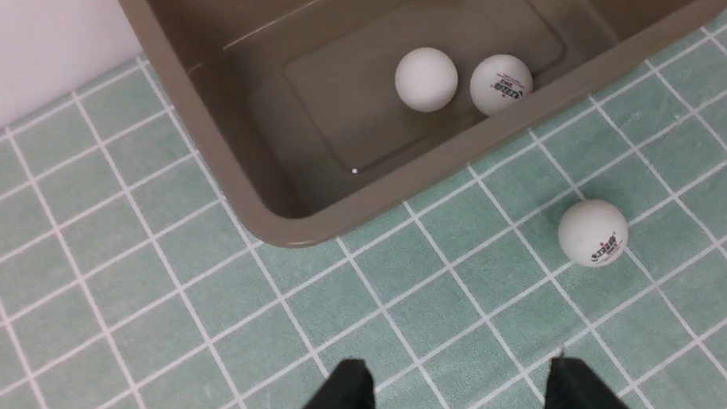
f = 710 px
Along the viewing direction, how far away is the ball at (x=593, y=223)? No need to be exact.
About 16 inches
